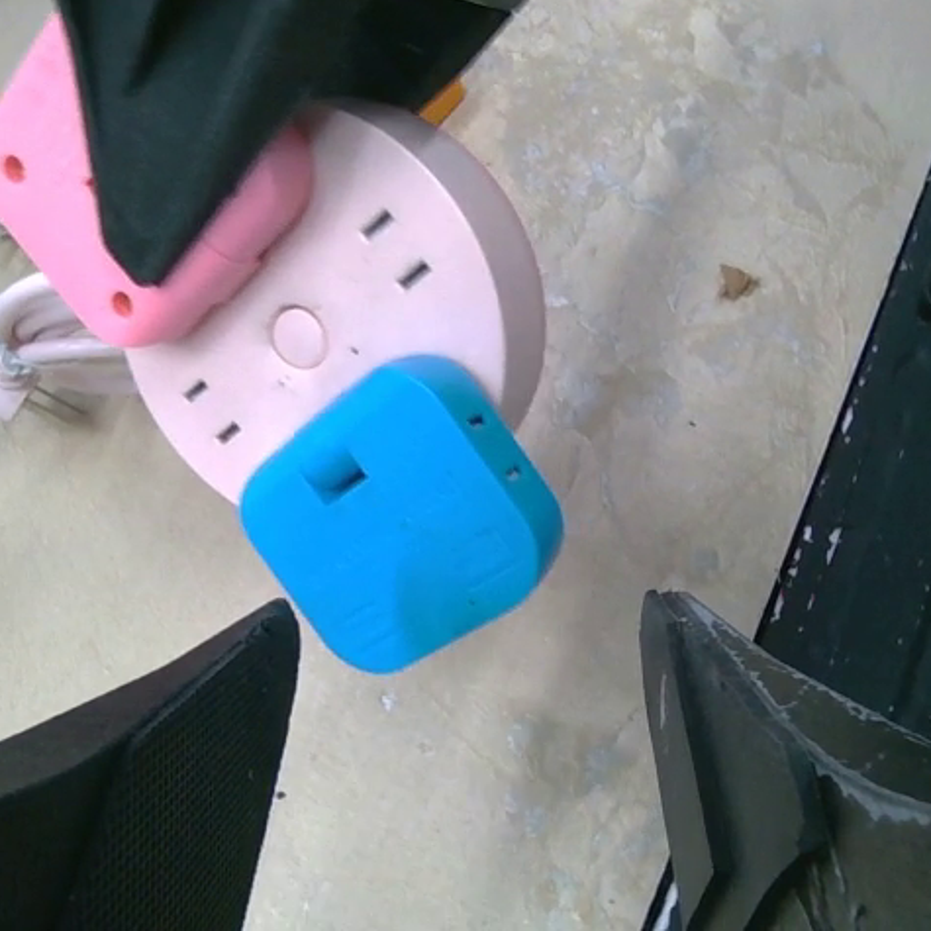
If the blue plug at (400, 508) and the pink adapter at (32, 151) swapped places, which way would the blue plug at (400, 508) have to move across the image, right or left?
left
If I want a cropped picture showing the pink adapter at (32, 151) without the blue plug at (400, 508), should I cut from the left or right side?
right
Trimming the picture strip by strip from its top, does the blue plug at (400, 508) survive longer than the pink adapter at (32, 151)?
yes
